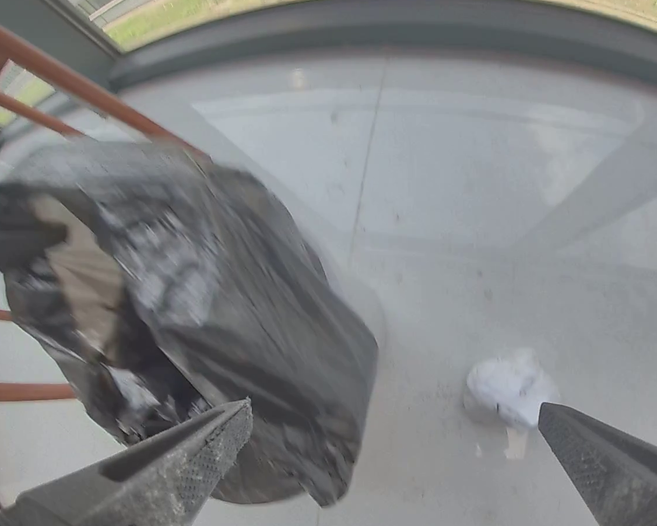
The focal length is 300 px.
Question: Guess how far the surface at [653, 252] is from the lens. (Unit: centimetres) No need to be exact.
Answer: 28 centimetres

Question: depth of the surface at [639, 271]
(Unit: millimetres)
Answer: 287 millimetres

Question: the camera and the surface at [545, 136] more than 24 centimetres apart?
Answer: yes

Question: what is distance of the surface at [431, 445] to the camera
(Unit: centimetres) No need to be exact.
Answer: 36 centimetres

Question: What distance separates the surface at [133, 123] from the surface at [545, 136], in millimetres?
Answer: 620 millimetres

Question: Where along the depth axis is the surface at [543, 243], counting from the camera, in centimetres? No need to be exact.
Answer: 35 centimetres

